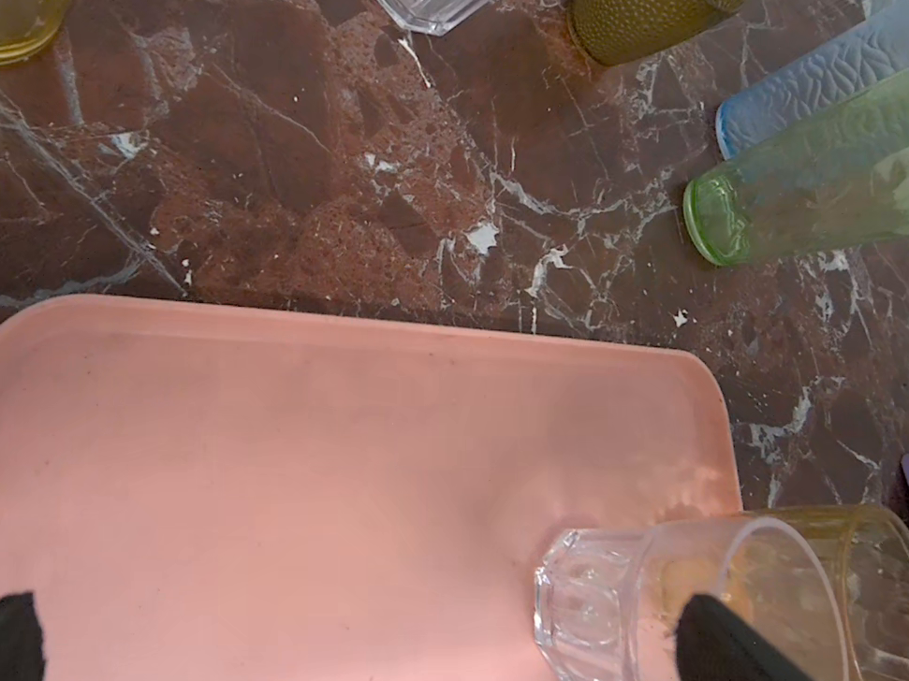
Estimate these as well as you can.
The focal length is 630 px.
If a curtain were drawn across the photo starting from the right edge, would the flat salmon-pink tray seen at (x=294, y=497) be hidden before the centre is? no
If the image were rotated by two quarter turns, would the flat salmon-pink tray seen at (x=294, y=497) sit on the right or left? right
